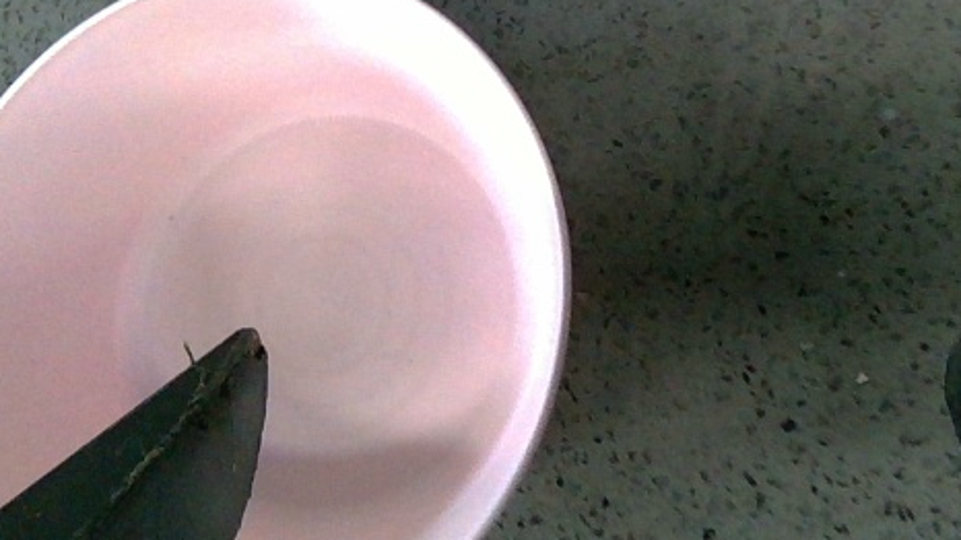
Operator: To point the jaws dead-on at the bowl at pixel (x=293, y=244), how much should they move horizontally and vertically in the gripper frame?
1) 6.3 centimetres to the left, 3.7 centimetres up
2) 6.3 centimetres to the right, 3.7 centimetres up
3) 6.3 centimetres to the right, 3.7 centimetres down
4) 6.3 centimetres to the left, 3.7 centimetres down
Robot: 4)
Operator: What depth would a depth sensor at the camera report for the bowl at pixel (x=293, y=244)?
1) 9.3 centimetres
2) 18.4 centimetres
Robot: 2)
